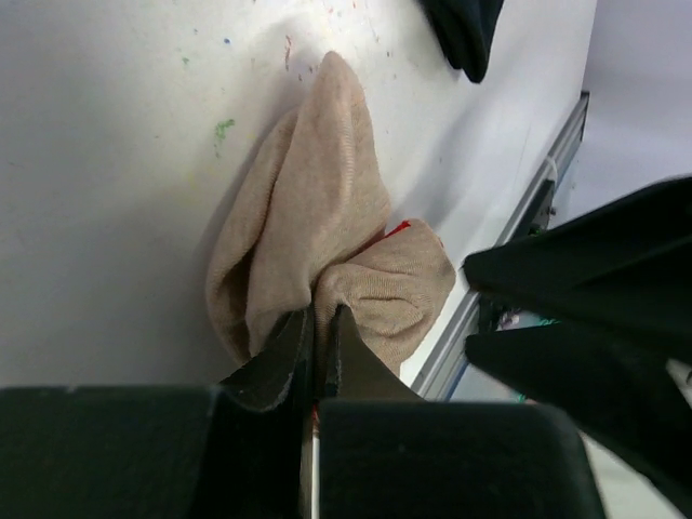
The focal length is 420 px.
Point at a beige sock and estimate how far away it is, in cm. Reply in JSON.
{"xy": [310, 205], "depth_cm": 11.6}
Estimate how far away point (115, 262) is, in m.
0.09
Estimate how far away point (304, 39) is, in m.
0.12
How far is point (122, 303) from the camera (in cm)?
9.7
